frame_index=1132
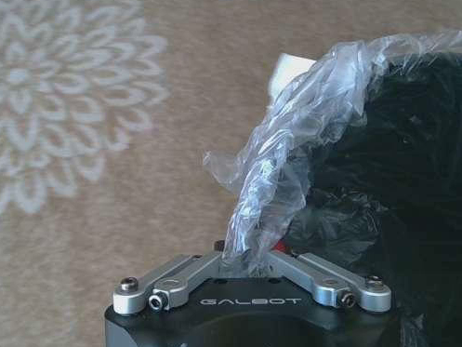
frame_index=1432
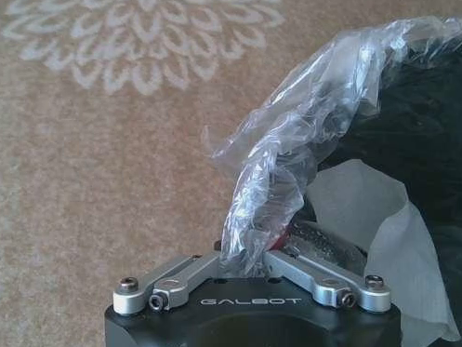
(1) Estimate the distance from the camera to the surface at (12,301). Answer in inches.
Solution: 14.9 inches
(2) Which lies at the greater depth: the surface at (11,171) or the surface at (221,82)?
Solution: the surface at (221,82)
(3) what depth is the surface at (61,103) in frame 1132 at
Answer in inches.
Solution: 20.5 inches
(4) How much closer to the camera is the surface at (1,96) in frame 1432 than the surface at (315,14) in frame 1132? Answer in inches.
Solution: 5.7 inches
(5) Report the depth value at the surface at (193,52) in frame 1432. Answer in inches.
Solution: 20.5 inches
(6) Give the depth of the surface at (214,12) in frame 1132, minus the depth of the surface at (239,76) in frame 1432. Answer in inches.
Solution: 3.7 inches
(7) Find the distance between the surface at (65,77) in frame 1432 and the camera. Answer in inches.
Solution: 19.3 inches
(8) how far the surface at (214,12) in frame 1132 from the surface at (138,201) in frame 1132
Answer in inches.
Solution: 13.7 inches
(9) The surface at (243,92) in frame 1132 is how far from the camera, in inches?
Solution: 21.5 inches
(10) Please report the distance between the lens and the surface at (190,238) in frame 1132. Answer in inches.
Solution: 18.0 inches
